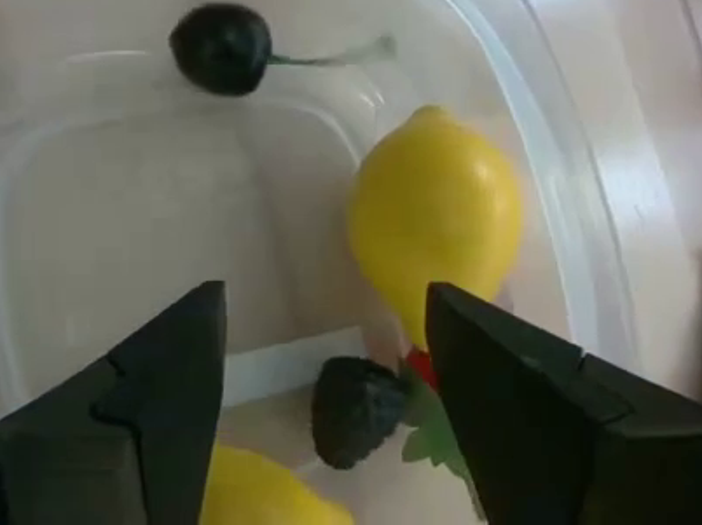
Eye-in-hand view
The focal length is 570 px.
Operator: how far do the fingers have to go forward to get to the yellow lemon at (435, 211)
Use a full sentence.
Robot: The remaining forward travel before the fingers are even with the yellow lemon at (435, 211) is 3.3 cm.
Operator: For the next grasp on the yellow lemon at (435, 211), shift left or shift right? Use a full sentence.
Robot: The yellow lemon at (435, 211) lies to the gripper's right.
